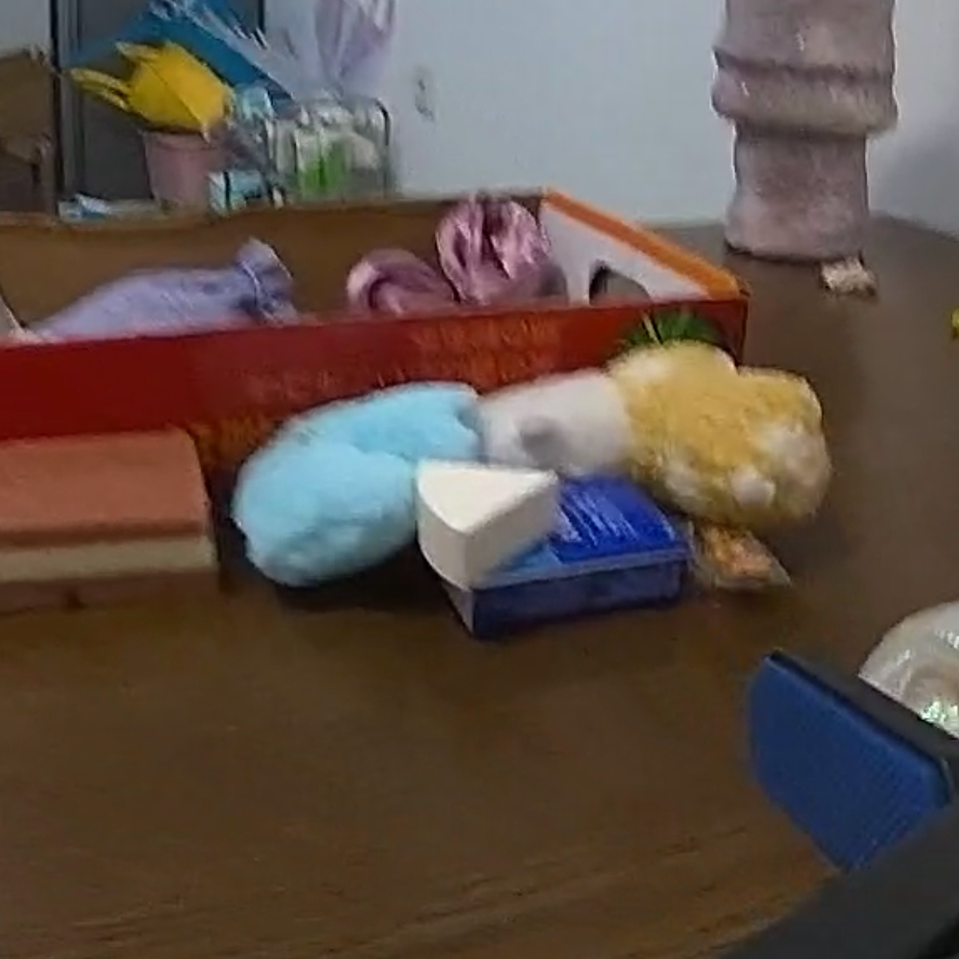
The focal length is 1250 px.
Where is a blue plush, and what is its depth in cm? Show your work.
Pixel: (347, 484)
Edge pixels: (235, 522), (480, 448)
Size in pixels = sqrt((480 - 235)**2 + (522 - 448)**2) = 256 px
True size ~ 8.0 cm
Depth = focal length * true size / size in pixels = 1250 * 8.0 / 256 = 39.1 cm
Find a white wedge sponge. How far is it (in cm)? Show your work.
Pixel: (484, 517)
Edge pixels: (483, 580), (489, 465)
Size in pixels = sqrt((489 - 483)**2 + (580 - 465)**2) = 115 px
True size ~ 3.5 cm
Depth = focal length * true size / size in pixels = 1250 * 3.5 / 115 = 38.0 cm
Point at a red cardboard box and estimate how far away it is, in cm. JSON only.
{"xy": [330, 367], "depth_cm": 45.3}
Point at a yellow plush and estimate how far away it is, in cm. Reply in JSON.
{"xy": [723, 434], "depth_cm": 39.8}
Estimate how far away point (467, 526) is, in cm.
34.9
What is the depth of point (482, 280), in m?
0.64
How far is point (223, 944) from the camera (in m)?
0.24
